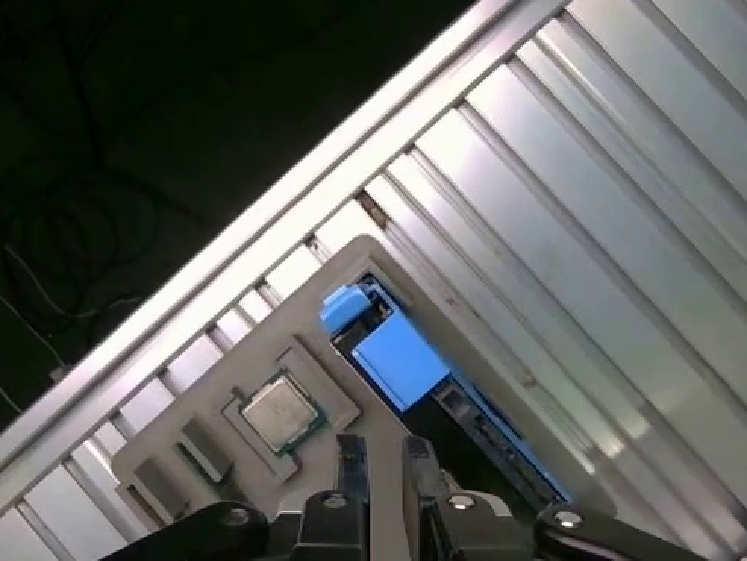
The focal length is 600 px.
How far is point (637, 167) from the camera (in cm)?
34.8
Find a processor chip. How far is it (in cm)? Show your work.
Pixel: (279, 413)
Edges: (260, 388), (301, 437)
Size in the image = √((301 − 260)² + (437 − 388)²) = 64 px
Physical size ≈ 3.6 cm
Distance from the camera = focal length × physical size / size in the image = 600 × 3.6 / 64 = 33.8 cm
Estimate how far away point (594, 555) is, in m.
0.102
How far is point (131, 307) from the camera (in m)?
1.208
